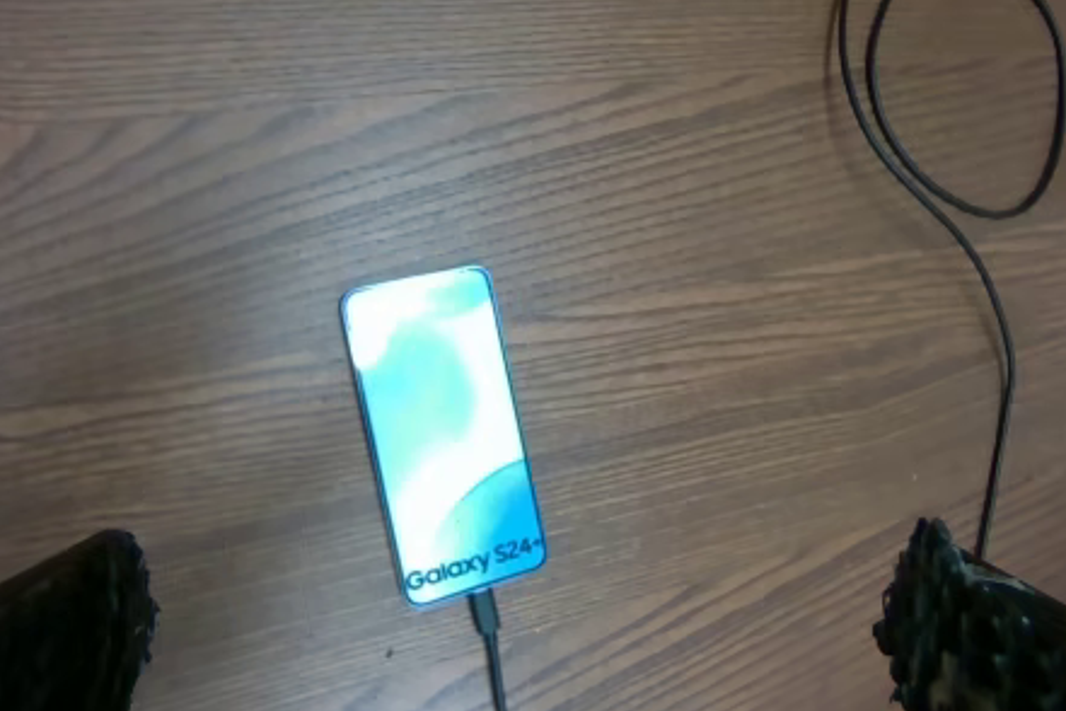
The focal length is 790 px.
What gripper opening do I need for the phone seen at (421,320)? Report lengths in centimetres. Tell me briefly.
Answer: About 7 cm.
Can you estimate how long the phone seen at (421,320) is? Report lengths in centimetres. Tell me briefly.
Answer: Roughly 16 cm at its longest.
